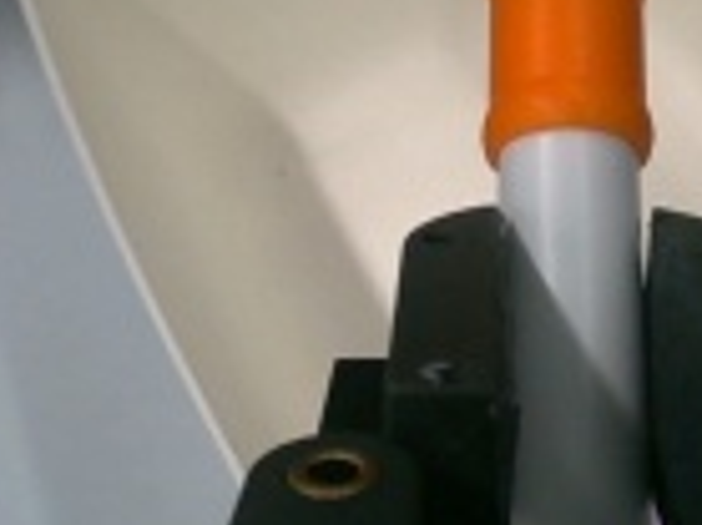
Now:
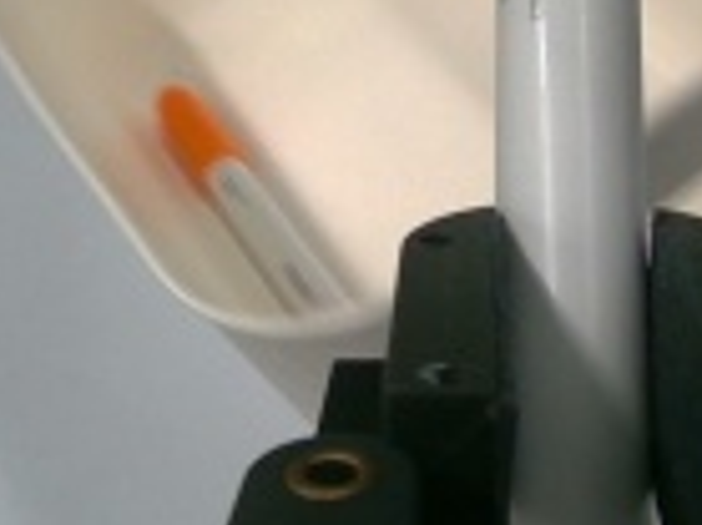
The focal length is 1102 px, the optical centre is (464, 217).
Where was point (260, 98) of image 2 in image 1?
[365, 212]
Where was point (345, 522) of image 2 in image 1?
on the gripper
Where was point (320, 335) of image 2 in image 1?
out of view
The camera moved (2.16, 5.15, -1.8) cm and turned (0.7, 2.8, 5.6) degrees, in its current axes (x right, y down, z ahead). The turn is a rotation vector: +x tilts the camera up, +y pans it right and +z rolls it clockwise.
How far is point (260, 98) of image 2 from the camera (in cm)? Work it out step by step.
Match in image 1: (365, 212)
Lens distortion: small
Without the rotation = (365, 212) rotated by (-0.7, -2.8, -5.6) degrees = (311, 238)
Parallax in y = 238 − 98 = 140 px
Pixels from centre = 238 − 217 = 21 px
Depth = (focal length × move down − pixels from centre × move ahead) ÷ parallax = (1102 × 5.15 − 21 × (-1.8)) ÷ 140 = (5675.3 − (-37.8)) ÷ 140 = 5713.1 ÷ 140 = 40.8 cm
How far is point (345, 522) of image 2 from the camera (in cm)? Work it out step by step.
Match in image 1: it moves with the camera, so can't triangulate
Estimated depth ≈ 6.5 cm
